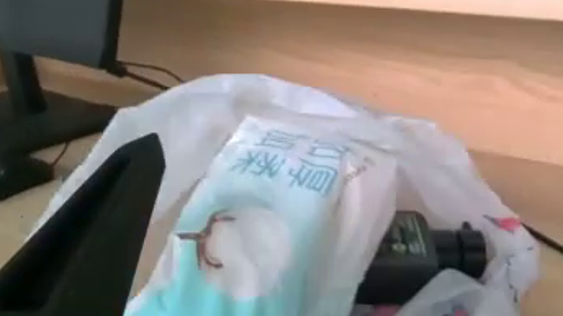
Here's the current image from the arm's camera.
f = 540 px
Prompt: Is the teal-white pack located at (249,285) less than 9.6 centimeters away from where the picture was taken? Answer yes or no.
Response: no

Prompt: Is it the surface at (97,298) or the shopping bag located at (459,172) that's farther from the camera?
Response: The shopping bag located at (459,172) is the more distant one.

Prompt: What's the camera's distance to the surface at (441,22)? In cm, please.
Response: The depth is 55.1 centimeters.

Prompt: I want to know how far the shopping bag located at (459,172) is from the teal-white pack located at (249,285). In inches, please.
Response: It's about 8.9 inches.

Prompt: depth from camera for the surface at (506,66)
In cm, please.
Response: Depth: 52.8 centimeters.

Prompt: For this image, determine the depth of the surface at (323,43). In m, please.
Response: 0.636 meters from the camera.

